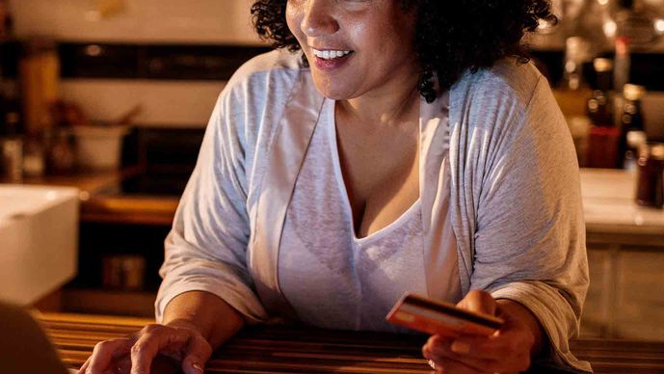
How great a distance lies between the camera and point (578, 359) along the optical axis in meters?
1.32

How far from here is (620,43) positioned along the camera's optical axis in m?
3.30

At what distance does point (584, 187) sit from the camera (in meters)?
3.09

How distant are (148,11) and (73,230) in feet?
2.92

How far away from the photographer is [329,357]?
130cm

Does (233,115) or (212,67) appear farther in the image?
(212,67)

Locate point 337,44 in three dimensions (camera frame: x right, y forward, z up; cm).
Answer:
(1, 150, 19)

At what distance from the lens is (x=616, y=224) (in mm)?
2759

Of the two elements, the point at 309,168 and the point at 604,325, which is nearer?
the point at 309,168

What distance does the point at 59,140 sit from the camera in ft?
11.1

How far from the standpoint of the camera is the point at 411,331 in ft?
4.94

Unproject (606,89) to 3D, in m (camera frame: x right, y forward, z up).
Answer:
(0.80, 3.31, 0.29)

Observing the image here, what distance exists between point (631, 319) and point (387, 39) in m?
1.52

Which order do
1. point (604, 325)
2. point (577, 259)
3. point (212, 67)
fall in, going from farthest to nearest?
1. point (212, 67)
2. point (604, 325)
3. point (577, 259)

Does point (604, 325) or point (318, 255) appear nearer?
point (318, 255)

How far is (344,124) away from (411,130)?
96mm

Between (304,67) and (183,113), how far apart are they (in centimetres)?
193

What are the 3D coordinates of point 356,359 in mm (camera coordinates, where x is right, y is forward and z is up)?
(27, 1298, -196)

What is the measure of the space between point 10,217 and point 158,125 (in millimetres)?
1098

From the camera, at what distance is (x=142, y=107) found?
3.57 m

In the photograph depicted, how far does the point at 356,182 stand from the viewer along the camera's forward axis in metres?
1.62

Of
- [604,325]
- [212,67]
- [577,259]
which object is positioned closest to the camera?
[577,259]

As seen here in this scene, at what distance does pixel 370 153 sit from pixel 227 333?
376 mm
